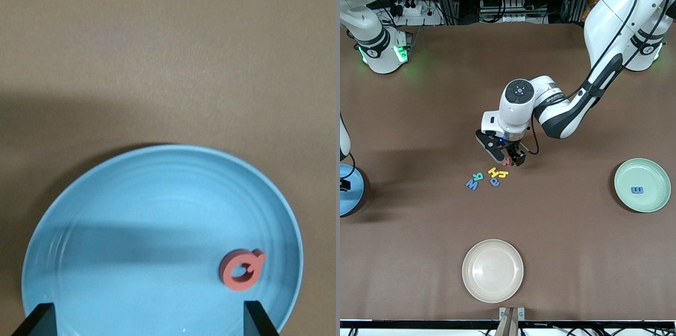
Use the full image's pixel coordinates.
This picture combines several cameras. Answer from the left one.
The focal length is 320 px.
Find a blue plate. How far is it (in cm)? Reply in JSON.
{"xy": [113, 238], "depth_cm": 22.5}
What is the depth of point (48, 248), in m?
0.21
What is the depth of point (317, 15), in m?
0.22
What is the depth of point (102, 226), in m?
0.22
